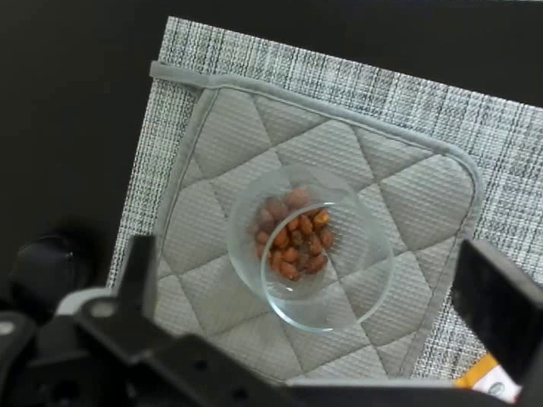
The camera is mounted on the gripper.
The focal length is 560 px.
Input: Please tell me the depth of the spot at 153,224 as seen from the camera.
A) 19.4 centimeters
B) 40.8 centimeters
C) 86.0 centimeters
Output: B) 40.8 centimeters
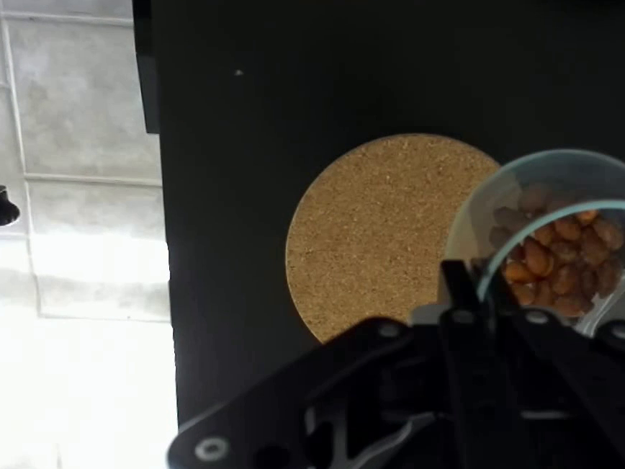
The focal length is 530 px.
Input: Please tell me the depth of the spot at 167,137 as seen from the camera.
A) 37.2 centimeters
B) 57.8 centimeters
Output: A) 37.2 centimeters
